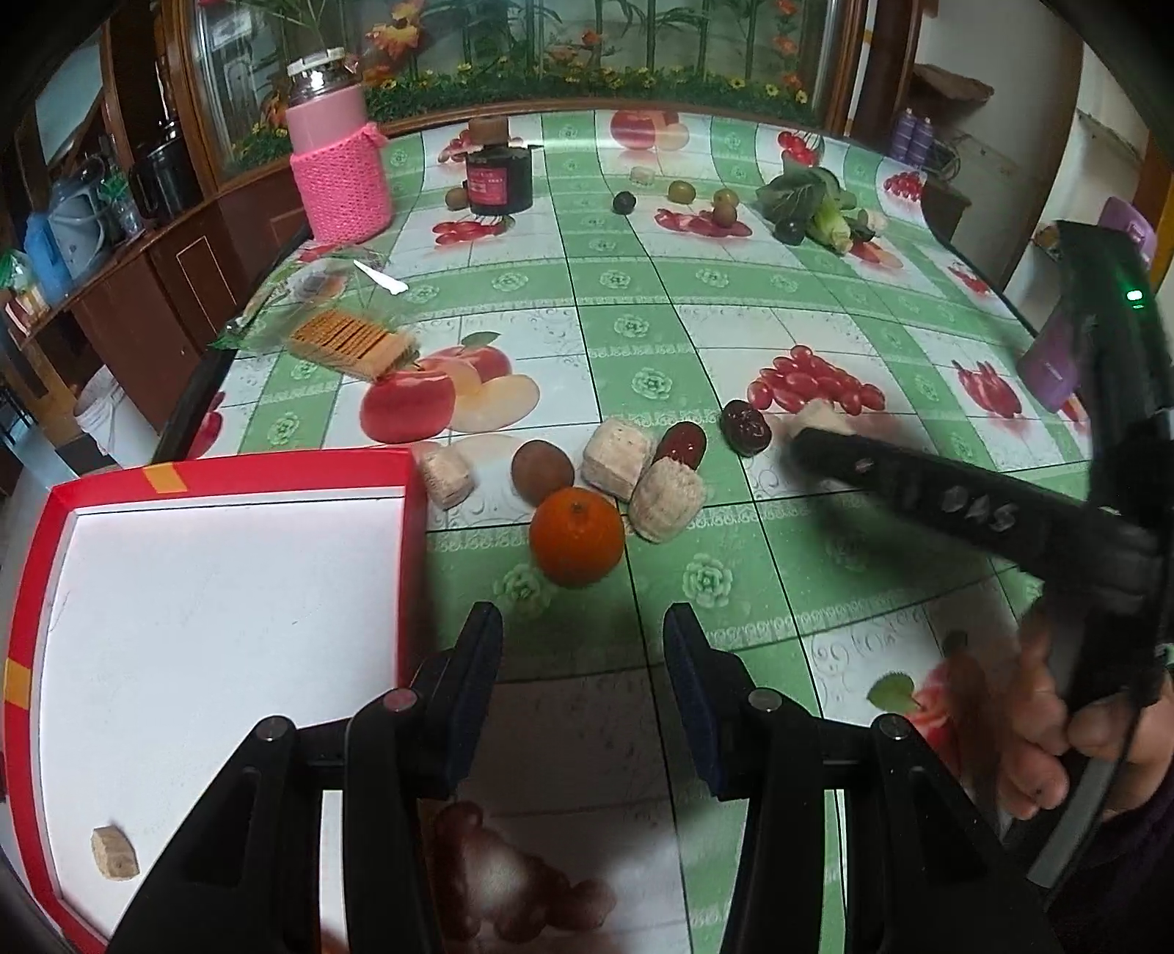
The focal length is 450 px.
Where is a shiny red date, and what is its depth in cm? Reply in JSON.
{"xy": [681, 445], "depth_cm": 17.5}
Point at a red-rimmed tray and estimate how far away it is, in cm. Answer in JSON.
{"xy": [410, 558], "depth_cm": 14.3}
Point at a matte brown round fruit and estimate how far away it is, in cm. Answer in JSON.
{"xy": [541, 471], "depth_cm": 16.3}
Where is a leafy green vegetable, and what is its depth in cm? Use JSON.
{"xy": [814, 205], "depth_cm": 30.0}
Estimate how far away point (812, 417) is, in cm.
19.0
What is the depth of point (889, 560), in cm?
16.5
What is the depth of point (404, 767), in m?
0.063
